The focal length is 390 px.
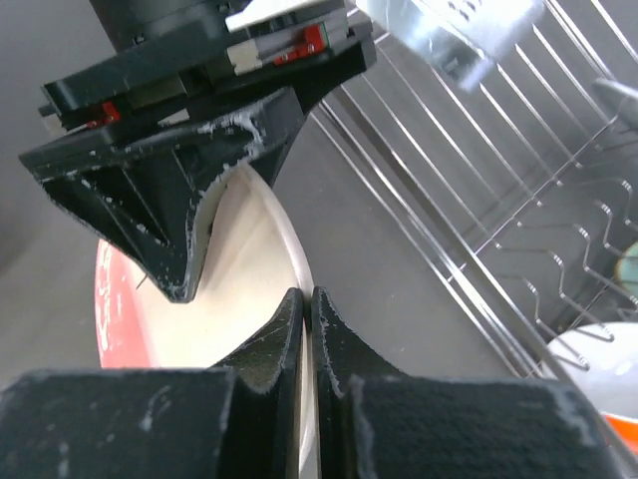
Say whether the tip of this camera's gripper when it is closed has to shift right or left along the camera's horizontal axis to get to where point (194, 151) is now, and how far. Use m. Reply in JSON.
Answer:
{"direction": "left", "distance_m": 0.033}

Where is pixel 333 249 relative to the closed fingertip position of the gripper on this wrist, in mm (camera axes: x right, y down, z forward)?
(16, -14, 179)

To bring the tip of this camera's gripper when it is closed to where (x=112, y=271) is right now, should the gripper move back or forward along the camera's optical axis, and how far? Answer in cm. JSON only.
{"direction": "forward", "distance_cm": 8.9}

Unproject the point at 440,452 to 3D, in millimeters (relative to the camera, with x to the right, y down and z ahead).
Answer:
(9, 16, 30)

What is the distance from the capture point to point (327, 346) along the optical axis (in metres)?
0.09

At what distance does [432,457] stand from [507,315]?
0.37 m

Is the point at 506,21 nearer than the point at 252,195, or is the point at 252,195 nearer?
the point at 506,21

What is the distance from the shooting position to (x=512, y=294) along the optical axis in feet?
1.18

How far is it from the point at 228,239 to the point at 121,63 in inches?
3.25

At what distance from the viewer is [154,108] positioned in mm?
127

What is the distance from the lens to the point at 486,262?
35.7cm

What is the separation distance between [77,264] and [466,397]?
311 mm

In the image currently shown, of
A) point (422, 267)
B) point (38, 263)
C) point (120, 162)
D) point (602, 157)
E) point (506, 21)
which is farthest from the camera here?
point (602, 157)

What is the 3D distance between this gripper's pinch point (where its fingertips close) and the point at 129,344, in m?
0.15

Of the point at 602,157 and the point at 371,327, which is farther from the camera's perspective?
the point at 602,157

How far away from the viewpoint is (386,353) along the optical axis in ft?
1.07

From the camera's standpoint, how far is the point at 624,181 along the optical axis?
0.40 metres

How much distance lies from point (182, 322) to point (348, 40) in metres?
0.15

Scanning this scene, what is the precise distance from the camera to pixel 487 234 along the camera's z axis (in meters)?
0.36

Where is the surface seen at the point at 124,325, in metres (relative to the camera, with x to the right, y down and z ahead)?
(-0.121, 0.051, 0.241)

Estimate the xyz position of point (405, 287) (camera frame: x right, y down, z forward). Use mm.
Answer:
(74, 39, 337)

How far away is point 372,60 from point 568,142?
0.32 m

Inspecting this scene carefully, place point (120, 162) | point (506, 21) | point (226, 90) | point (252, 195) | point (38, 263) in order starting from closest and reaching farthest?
point (506, 21) < point (120, 162) < point (226, 90) < point (252, 195) < point (38, 263)

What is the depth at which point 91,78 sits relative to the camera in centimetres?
12.3

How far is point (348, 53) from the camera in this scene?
158mm

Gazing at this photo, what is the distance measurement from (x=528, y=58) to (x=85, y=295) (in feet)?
1.51
